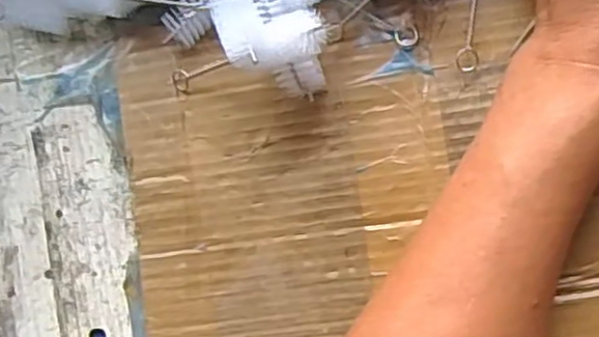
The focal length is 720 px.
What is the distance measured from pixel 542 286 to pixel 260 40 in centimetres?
15.3

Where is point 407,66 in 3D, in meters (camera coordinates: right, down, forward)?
(0.053, -0.049, 0.354)

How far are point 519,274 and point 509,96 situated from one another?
0.077m

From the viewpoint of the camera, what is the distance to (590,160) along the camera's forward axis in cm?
28.2

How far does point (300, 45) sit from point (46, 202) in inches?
6.66

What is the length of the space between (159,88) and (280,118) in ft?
0.210

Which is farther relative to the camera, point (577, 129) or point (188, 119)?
point (188, 119)

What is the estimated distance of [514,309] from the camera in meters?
0.281

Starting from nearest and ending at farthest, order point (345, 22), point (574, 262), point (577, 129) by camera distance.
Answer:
1. point (577, 129)
2. point (574, 262)
3. point (345, 22)

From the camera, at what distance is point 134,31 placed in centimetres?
38.6

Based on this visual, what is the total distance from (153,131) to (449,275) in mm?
171

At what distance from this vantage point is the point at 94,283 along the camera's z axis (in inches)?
14.80

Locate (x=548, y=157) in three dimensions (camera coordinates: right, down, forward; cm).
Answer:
(9.9, -0.5, 28.3)

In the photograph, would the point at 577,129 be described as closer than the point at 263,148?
Yes

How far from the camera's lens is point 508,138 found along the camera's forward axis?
0.293m

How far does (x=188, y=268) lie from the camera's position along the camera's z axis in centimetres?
36.5

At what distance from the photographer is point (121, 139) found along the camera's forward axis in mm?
378

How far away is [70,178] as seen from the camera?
1.265ft

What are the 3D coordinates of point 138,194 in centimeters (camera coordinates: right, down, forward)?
(-8.1, 1.4, 37.4)

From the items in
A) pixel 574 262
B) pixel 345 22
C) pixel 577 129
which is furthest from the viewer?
pixel 345 22

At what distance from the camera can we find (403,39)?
1.165 feet

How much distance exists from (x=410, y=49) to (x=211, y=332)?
0.559ft

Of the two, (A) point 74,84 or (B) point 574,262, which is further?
(A) point 74,84
